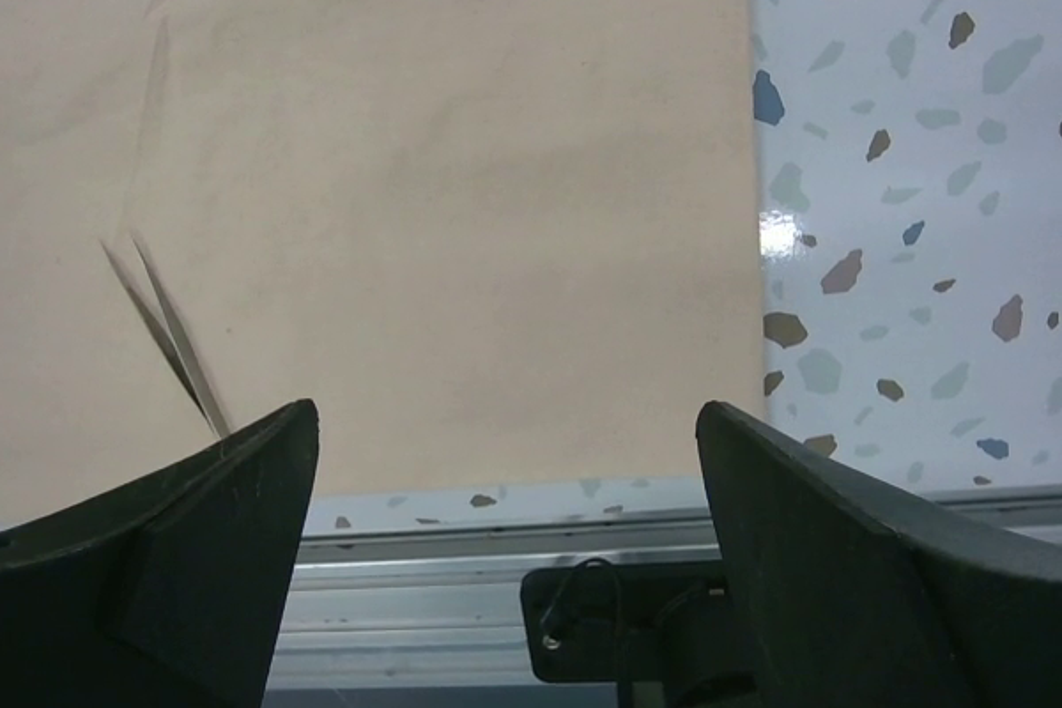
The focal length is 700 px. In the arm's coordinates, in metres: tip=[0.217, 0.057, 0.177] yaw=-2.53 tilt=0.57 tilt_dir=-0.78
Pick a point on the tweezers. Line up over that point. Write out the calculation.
Tweezers: pixel (163, 321)
Where the gripper would land: (555, 256)
Offset right in the picture ≈ -0.190 m
Offset up in the picture ≈ -0.036 m
Picture right, in the arm's axes = (cos(yaw), sin(yaw)) = (cos(-2.53), sin(-2.53)) = (-0.819, -0.574)
Picture up, in the arm's axes = (-sin(yaw), cos(yaw)) = (0.574, -0.819)
Move = offset right * picture right + offset up * picture up = -0.190 * (-0.819, -0.574) + (-0.036) * (0.574, -0.819) = (0.135, 0.139) m
New position = tip + move = (0.217, 0.057) + (0.135, 0.139) = (0.352, 0.196) m
Length of the move = sqrt(0.135^2 + 0.139^2) = 0.194 m
Lined up before moving (within 0.02 m)? 0.194 >= 0.02, so no
